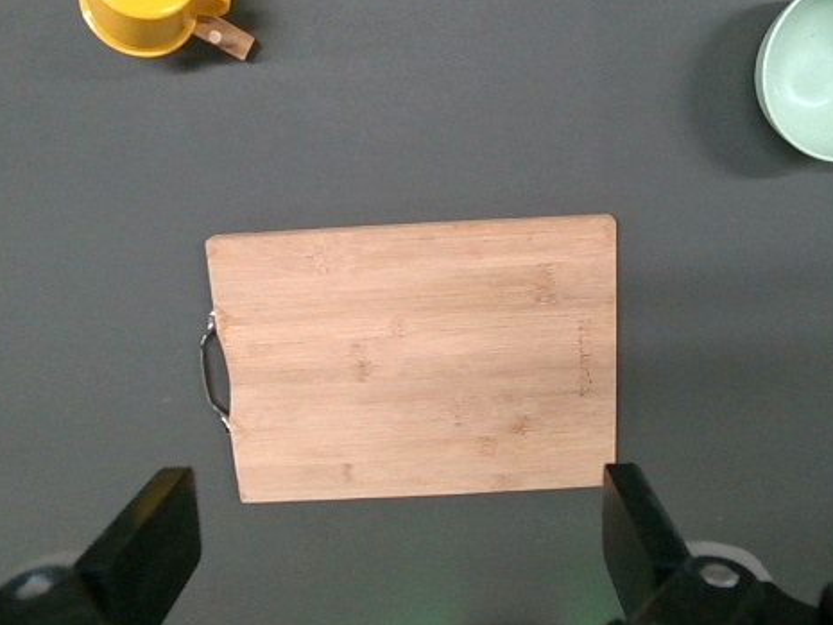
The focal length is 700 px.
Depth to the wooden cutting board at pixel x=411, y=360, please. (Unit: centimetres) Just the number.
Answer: 58.1
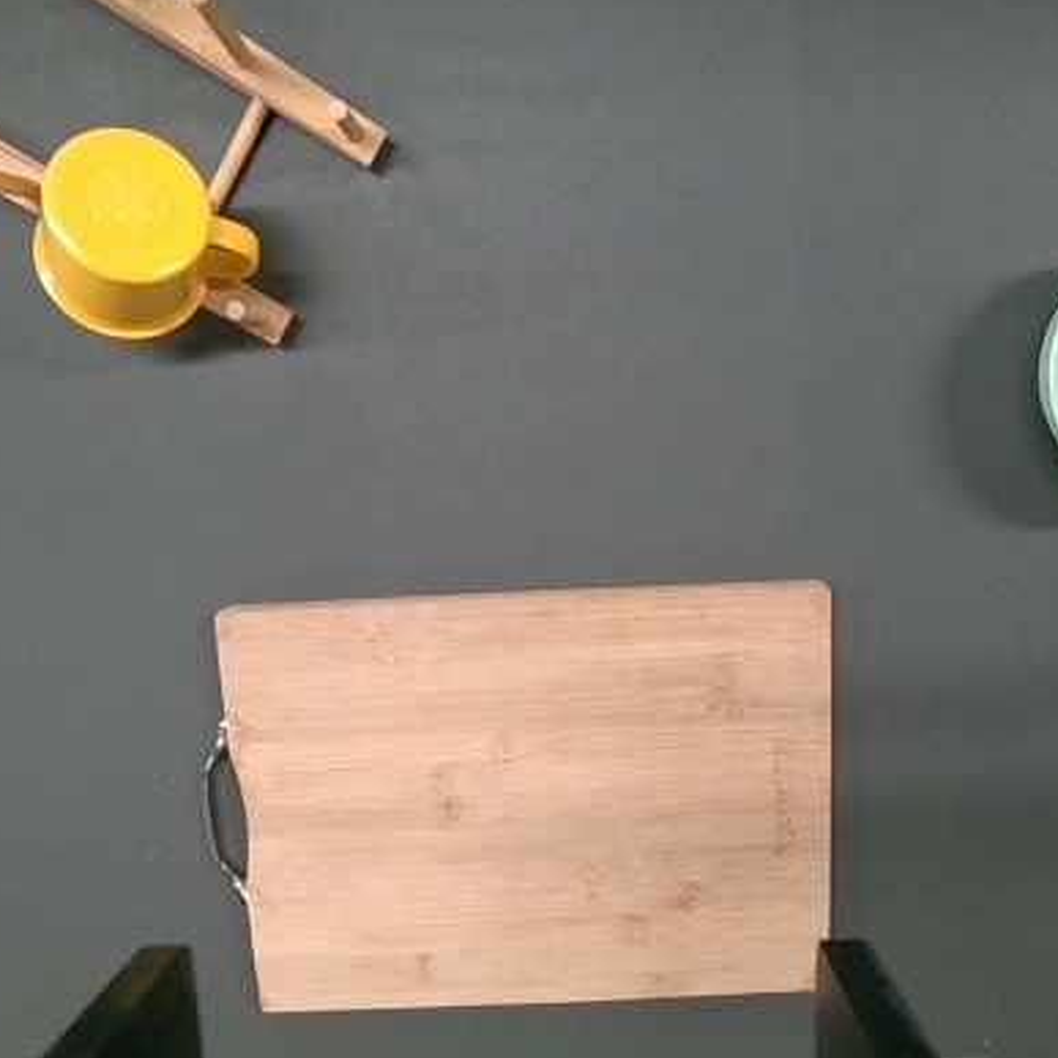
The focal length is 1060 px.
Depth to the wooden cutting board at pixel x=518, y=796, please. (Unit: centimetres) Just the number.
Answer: 58.8
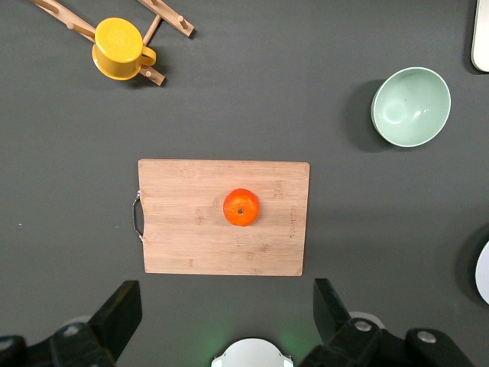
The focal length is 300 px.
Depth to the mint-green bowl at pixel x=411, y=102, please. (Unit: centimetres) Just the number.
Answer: 55.0
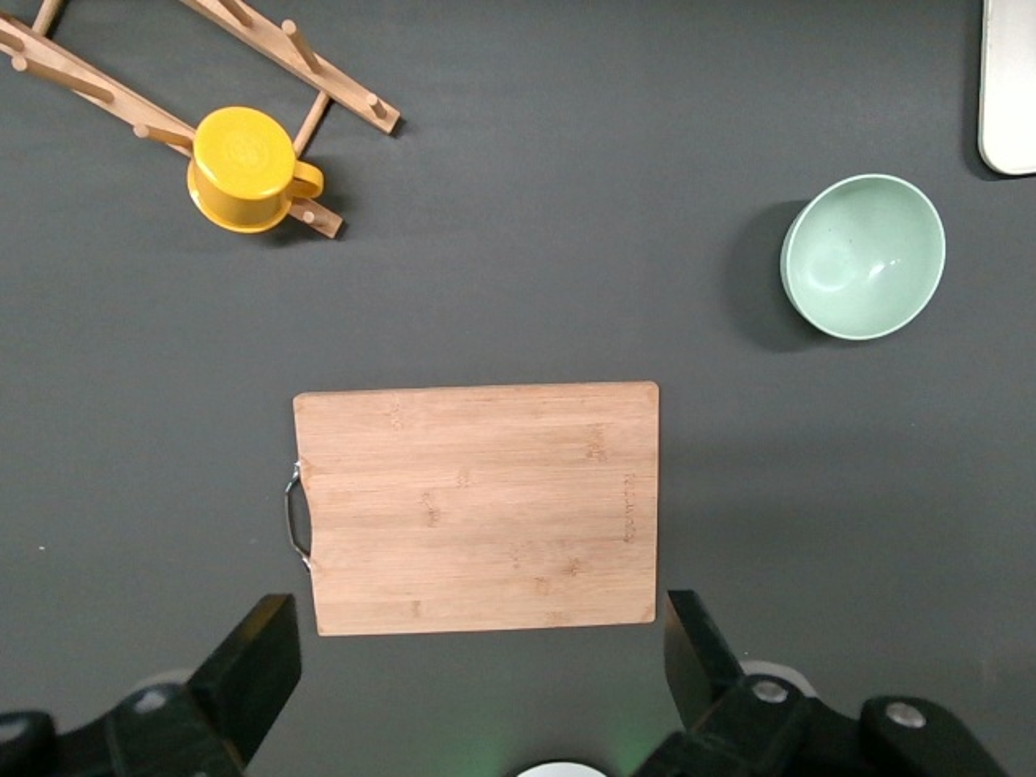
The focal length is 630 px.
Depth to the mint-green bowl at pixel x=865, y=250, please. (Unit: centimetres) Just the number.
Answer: 55.8
